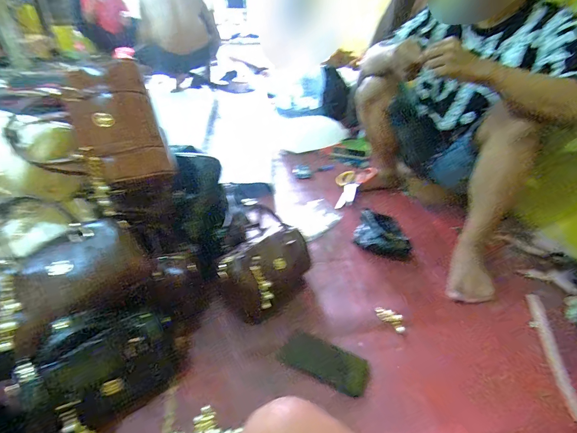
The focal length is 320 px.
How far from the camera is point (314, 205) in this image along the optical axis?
3.862 feet

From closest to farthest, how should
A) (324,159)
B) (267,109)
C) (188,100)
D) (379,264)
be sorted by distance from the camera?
(379,264)
(324,159)
(267,109)
(188,100)

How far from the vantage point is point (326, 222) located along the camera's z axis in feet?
3.776

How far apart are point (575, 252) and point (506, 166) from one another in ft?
0.972

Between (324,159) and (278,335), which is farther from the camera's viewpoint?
(324,159)

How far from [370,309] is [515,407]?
1.130ft

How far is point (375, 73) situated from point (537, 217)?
2.040 feet

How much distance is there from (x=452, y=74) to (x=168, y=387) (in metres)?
1.114

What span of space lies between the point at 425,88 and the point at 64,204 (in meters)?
1.061

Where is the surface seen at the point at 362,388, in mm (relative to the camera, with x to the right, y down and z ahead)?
(144, 337, 628)

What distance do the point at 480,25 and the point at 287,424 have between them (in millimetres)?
1247

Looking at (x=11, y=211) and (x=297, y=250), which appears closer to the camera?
(x=11, y=211)

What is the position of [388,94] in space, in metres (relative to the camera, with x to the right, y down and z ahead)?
(0.315, -0.387, 1.016)

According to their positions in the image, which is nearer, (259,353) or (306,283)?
(259,353)

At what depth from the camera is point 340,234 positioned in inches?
39.65

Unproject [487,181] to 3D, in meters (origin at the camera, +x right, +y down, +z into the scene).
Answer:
(0.637, -0.113, 1.027)

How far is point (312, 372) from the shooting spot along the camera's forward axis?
63.8 cm

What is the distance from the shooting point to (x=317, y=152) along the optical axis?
143.1 centimetres

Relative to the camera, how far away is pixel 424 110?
1112mm

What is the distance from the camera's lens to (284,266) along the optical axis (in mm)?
725

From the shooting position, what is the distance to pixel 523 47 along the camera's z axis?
2.862ft

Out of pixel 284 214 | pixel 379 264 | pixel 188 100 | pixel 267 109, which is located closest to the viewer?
pixel 379 264

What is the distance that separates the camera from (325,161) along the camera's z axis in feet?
4.591
